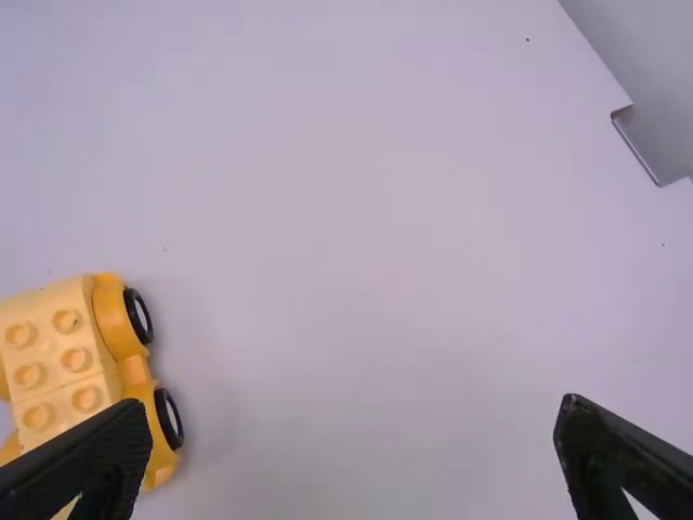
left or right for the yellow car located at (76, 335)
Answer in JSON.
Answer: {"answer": "left"}
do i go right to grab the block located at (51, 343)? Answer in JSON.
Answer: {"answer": false}
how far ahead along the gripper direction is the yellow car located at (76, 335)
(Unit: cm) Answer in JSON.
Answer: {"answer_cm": 6.4}
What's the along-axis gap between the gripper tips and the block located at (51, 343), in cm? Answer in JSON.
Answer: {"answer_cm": 6.0}
